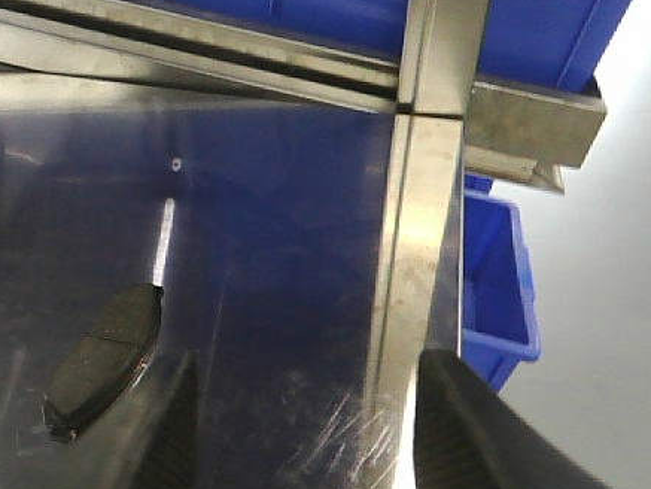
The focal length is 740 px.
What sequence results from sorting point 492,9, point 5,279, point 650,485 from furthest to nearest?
point 650,485 → point 492,9 → point 5,279

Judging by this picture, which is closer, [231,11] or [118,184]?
[118,184]

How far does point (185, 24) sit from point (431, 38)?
23.6cm

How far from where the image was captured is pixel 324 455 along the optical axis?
14.53 inches

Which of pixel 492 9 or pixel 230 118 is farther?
pixel 492 9

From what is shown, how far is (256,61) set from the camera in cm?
70.1

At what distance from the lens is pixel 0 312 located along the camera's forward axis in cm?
42.1

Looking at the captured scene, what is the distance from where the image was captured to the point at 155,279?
1.507 feet

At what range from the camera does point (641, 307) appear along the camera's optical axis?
5.311 feet

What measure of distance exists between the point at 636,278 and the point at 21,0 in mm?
1440

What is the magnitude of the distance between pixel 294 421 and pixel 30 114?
399mm

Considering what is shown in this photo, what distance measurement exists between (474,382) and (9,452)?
0.305 metres

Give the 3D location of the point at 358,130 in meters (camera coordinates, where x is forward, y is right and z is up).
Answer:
(0.638, 0.028, 0.099)

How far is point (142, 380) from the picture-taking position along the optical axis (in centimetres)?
10.2

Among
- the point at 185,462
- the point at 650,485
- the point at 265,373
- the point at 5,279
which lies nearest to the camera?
the point at 185,462

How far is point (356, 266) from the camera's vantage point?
0.500m

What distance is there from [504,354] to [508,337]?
0.285 ft

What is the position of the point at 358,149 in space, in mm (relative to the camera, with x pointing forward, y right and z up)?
(614, 27, 79)

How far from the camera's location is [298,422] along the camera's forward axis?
1.256 feet

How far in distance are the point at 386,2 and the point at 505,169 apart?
0.701ft

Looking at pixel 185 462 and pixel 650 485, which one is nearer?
pixel 185 462

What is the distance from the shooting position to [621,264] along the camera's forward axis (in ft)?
5.665

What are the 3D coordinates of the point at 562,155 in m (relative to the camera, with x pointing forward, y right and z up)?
(0.728, 0.232, 0.087)
